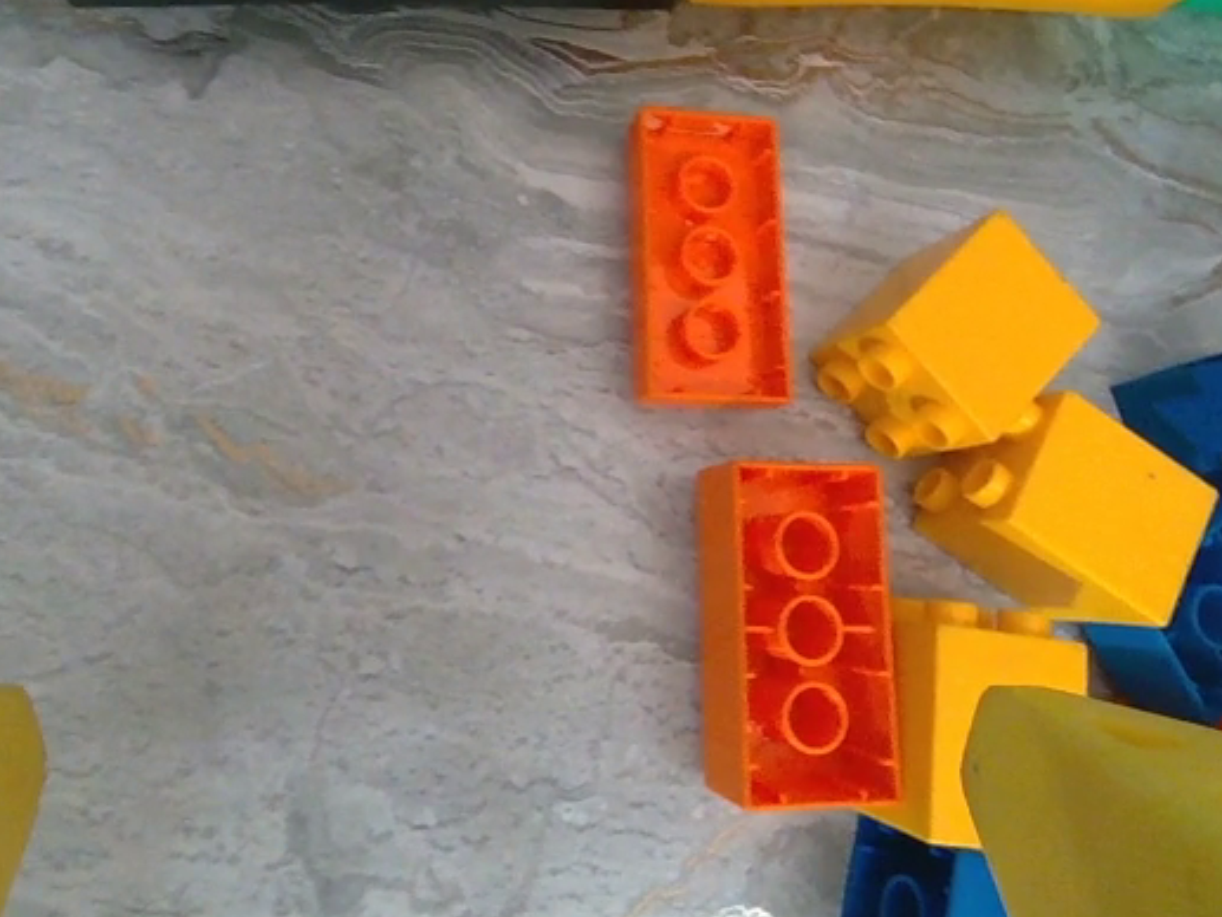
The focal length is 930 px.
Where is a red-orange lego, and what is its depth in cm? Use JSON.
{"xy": [710, 272], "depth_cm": 20.1}
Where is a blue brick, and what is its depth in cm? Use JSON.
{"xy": [1178, 407], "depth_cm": 20.7}
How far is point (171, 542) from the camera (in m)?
0.179
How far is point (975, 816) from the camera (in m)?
0.092
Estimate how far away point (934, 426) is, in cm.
18.4
